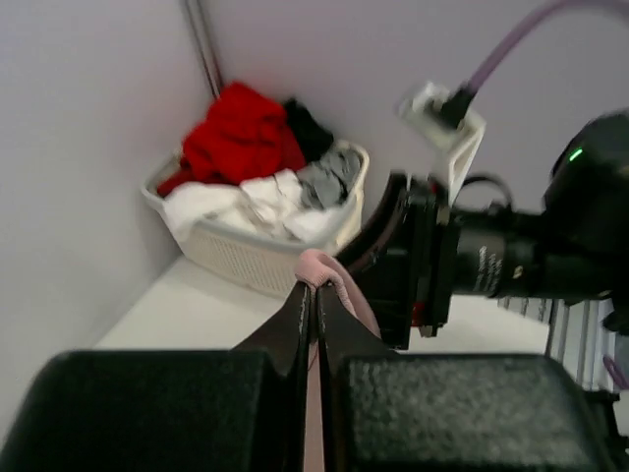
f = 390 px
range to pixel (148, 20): 61.3 cm
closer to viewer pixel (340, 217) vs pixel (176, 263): pixel (340, 217)
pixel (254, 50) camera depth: 68.6 cm
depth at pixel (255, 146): 67.0 cm
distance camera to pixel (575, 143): 19.1 cm
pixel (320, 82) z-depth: 66.3 cm
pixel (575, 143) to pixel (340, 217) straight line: 42.1 cm
